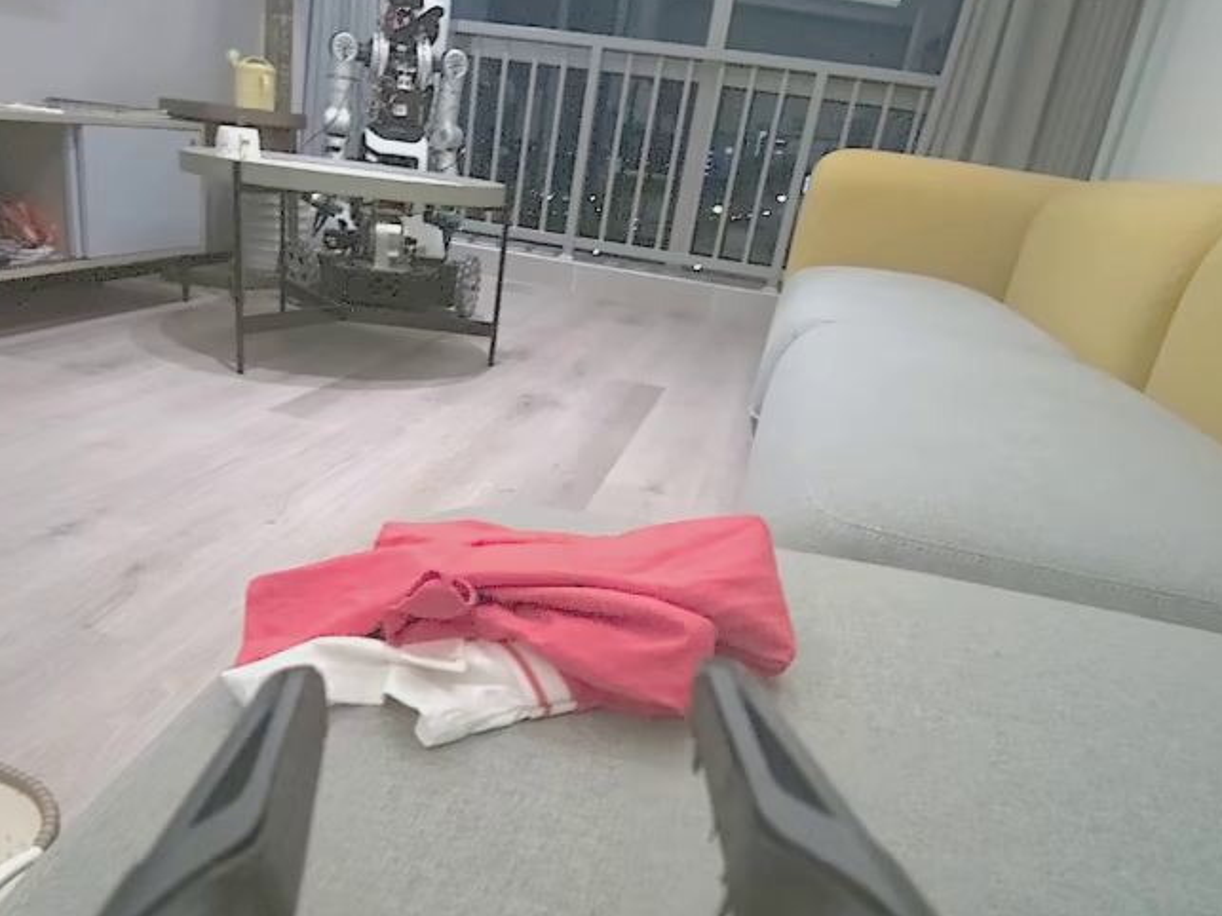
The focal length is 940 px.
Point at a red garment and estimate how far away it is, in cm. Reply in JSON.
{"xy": [658, 595], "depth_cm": 38.6}
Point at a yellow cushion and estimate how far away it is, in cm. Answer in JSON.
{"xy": [1122, 234], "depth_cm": 175.5}
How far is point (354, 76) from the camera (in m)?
2.622
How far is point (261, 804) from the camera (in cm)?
8.5
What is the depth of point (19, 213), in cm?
219.4
